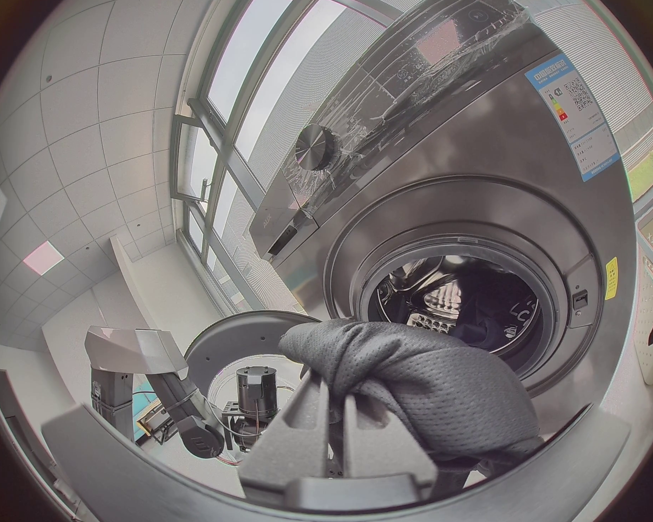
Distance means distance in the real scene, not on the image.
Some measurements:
The distance of the spot at pixel (226, 224) from the spot at pixel (240, 285) is about 876 mm.
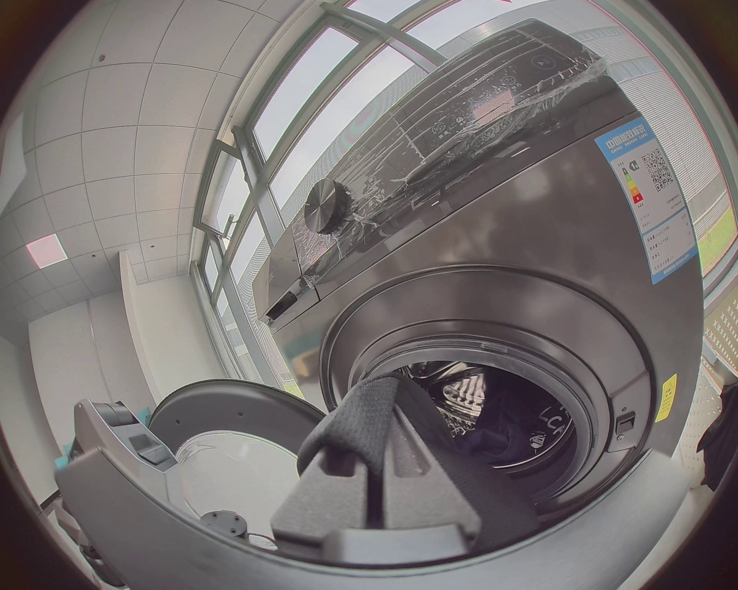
The distance of the spot at pixel (309, 214) from the spot at pixel (381, 168) is about 94 mm.
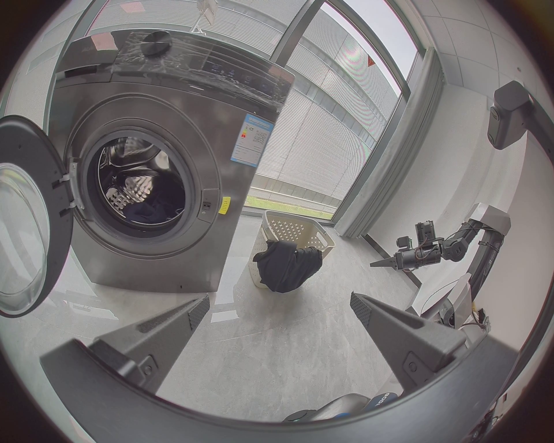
The distance of the spot at pixel (361, 255) from the spot at pixel (344, 110) is about 1538 mm.
